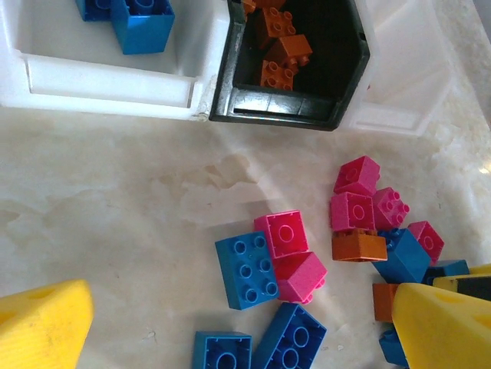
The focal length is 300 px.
If I want to set a napkin beside the pink lego at (358, 176) on the side away from the blue lego at (249, 278), which side of the pink lego at (358, 176) is that in the image, left or right?
Right
If the image is covered over from the bottom upward, is the small blue brick at (219, 350) hidden before the pink lego at (358, 176)?
Yes
A pointer held at the pink lego at (358, 176) should indicate the small blue brick at (219, 350). Which way in the image does it aim horizontally, right or left?
Left
